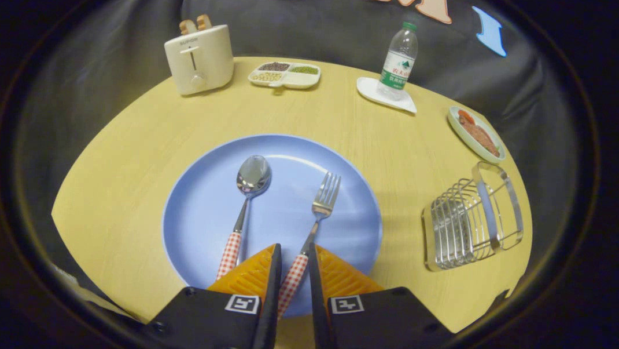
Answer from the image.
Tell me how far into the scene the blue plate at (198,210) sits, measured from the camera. 175 millimeters.
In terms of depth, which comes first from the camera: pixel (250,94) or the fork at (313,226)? The fork at (313,226).
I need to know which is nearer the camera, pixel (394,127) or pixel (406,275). Pixel (406,275).
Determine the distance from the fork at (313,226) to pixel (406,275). 127 millimeters.
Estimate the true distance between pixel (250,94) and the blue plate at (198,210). 286 millimeters.
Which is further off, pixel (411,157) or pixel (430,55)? Pixel (430,55).
